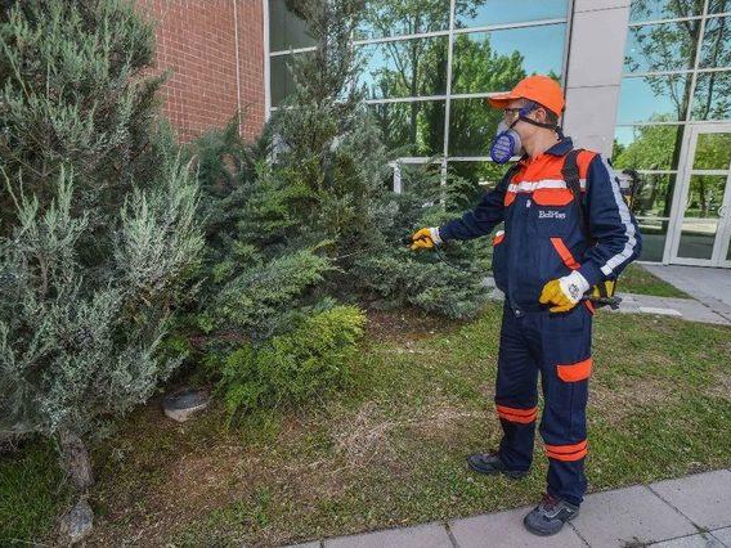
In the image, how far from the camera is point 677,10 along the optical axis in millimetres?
8281

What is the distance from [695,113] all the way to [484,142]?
13.2 ft

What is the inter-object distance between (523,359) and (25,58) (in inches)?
106

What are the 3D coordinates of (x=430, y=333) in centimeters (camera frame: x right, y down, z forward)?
(70, 65, 477)

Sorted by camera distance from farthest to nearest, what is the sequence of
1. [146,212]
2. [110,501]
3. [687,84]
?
[687,84]
[110,501]
[146,212]

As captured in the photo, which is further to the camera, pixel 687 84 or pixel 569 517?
pixel 687 84

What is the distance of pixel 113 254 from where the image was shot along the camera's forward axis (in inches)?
84.0

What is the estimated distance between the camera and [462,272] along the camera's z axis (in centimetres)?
503

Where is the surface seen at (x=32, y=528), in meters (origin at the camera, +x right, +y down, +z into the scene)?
(-1.67, 1.28, 2.22)

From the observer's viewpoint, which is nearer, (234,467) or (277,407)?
(234,467)

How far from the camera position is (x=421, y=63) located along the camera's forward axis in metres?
8.78

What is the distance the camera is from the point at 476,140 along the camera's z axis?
28.1 feet

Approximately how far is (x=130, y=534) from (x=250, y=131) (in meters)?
8.00

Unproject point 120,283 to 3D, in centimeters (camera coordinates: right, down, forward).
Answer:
(-116, 5, 209)

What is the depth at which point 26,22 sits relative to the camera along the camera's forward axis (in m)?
1.74

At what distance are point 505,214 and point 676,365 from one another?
3041 mm

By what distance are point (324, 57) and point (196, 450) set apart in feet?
10.4

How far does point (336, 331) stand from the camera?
3.22 metres

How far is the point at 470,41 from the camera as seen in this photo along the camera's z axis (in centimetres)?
840

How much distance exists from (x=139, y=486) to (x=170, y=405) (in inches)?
26.3

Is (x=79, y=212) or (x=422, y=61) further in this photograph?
(x=422, y=61)

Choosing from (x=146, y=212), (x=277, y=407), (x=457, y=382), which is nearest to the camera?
(x=146, y=212)

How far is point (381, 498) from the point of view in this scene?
7.97ft
